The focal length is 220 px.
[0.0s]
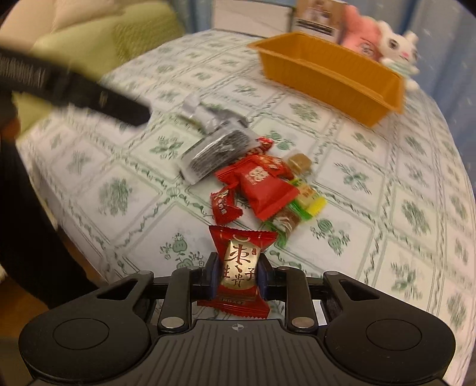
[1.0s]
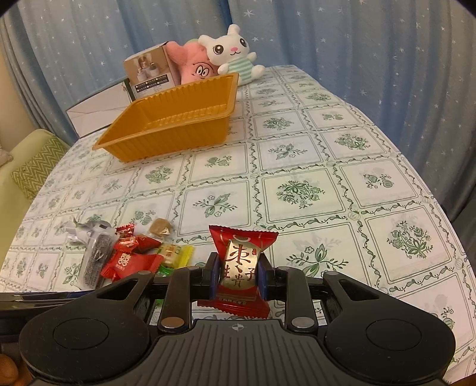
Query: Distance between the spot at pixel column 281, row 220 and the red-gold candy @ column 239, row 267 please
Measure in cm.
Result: 11.0
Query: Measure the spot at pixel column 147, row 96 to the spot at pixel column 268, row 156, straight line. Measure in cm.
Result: 36.0
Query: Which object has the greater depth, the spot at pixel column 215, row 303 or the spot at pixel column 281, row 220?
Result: spot at pixel column 281, row 220
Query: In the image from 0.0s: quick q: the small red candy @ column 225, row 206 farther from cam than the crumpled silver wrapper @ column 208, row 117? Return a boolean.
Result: False
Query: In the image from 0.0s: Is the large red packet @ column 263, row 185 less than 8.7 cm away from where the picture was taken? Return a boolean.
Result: False
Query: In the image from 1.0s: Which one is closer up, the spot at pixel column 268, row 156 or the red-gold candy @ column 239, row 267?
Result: red-gold candy @ column 239, row 267
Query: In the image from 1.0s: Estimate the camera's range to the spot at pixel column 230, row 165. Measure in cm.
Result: 30.7
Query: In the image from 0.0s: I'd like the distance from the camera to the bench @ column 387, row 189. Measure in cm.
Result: 22.8
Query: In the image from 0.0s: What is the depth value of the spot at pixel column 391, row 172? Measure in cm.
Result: 24.5
